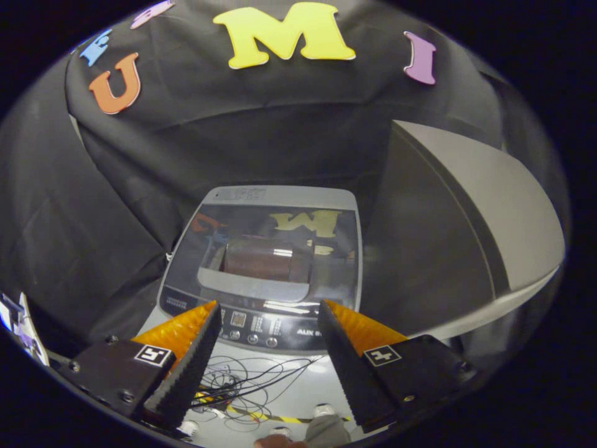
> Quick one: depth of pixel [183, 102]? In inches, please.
8.4 in, roughly.
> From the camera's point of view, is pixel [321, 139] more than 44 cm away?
no
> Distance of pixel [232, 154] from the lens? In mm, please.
Around 313 mm.
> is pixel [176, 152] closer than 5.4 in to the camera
no
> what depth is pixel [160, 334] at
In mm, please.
It's 76 mm away.
